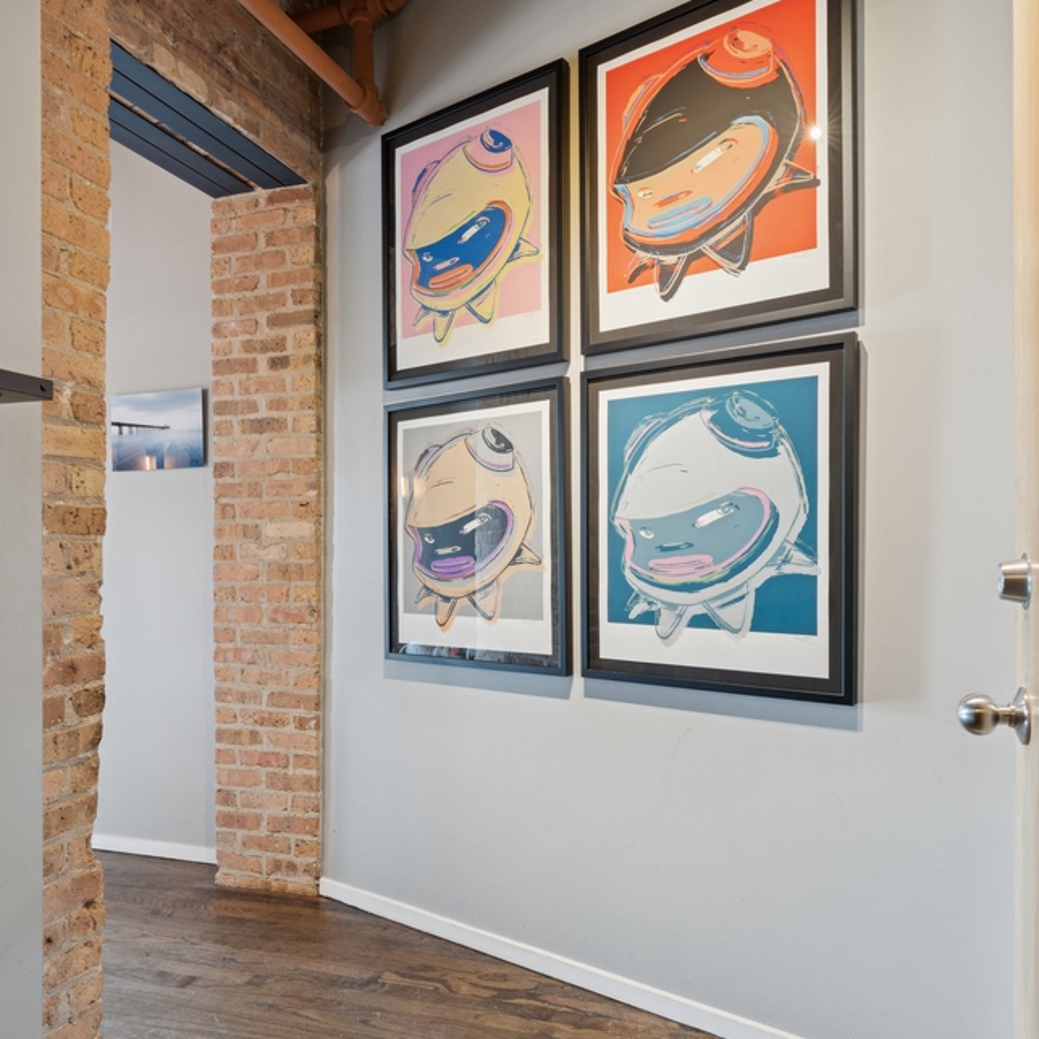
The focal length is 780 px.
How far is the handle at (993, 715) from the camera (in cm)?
95.1
